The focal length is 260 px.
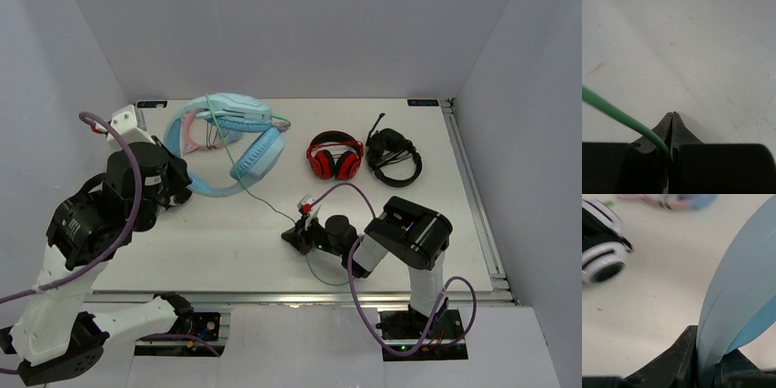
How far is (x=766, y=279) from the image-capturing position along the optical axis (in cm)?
7.4

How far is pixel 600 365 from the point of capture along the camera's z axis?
496mm

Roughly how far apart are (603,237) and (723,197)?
1.116 feet

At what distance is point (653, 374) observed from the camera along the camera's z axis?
7.9 centimetres

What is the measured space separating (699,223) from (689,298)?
7.27 inches

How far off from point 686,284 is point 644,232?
0.470ft

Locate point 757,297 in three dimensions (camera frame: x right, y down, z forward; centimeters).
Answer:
(2.4, 0.2, 7.7)

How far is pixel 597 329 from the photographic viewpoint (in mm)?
513

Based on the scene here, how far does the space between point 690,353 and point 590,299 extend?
0.46m

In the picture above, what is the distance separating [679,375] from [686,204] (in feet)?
1.83

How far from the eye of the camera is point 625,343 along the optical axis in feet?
1.69

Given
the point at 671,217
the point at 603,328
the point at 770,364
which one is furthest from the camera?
the point at 671,217

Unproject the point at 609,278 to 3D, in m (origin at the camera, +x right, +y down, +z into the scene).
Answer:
(-0.130, -0.022, 0.524)

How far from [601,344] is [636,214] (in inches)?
11.20

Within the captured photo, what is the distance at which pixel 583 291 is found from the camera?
20.77 inches

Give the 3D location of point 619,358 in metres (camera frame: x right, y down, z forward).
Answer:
(-0.110, 0.125, 0.506)

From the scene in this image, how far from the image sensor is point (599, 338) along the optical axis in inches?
20.03

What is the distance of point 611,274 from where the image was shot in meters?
0.51

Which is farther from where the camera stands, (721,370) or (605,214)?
(605,214)

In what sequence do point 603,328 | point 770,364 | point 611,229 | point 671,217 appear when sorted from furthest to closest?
point 671,217 → point 770,364 → point 603,328 → point 611,229

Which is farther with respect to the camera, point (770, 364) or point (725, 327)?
point (770, 364)

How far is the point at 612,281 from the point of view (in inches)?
21.46

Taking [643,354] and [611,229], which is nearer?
[611,229]
